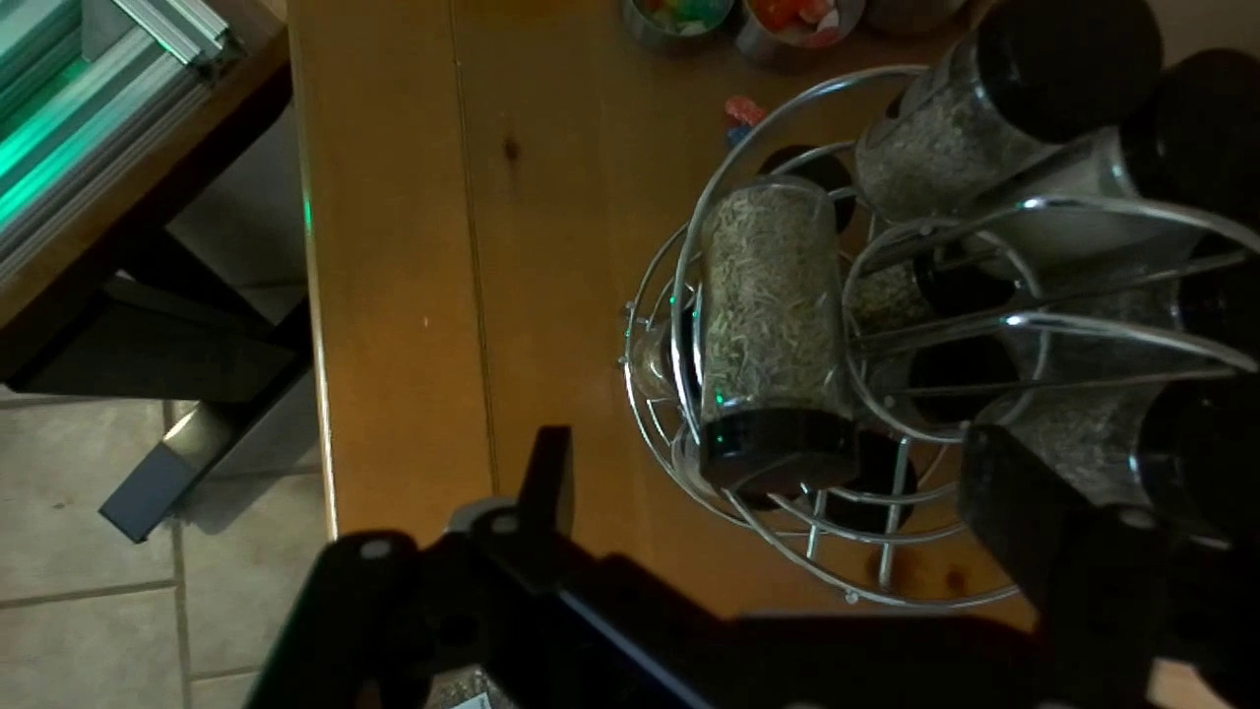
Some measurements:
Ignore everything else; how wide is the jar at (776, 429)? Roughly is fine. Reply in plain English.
39 millimeters wide.
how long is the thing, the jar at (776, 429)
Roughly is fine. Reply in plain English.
It's about 95 millimeters long.
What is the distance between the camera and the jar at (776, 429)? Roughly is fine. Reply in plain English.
The camera is 192 millimeters from the jar at (776, 429).
